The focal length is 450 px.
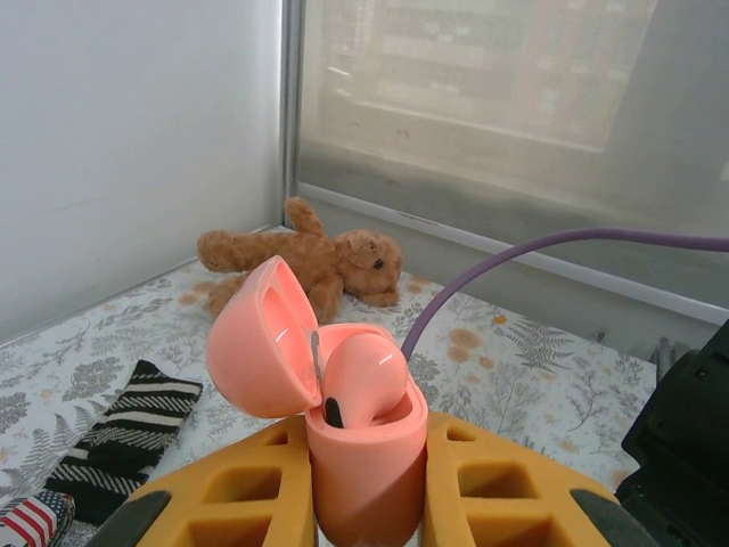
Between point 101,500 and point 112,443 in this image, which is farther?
point 112,443

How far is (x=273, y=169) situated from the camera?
36.90 inches

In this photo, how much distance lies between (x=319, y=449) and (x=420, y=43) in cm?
82.0

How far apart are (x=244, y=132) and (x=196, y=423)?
22.30 inches

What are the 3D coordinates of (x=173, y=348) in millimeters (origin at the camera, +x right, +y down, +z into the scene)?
(-237, 95, 569)

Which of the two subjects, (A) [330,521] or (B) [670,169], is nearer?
(A) [330,521]

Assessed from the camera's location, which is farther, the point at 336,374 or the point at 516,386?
the point at 516,386

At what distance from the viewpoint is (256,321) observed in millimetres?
69

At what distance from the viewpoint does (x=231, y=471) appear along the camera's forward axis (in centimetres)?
7.1

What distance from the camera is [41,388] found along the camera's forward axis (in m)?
0.491

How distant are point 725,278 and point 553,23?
462 millimetres

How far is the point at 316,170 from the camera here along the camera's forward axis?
981mm

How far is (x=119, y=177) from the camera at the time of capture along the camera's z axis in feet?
2.165

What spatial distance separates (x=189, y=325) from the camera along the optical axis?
0.615 m

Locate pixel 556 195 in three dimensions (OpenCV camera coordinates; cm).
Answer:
(33.0, -13.1, 75.0)

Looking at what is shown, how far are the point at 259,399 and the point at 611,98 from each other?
762mm

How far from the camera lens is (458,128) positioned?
792mm

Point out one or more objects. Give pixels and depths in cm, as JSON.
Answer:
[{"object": "open case", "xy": [347, 439], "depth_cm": 7.0}]
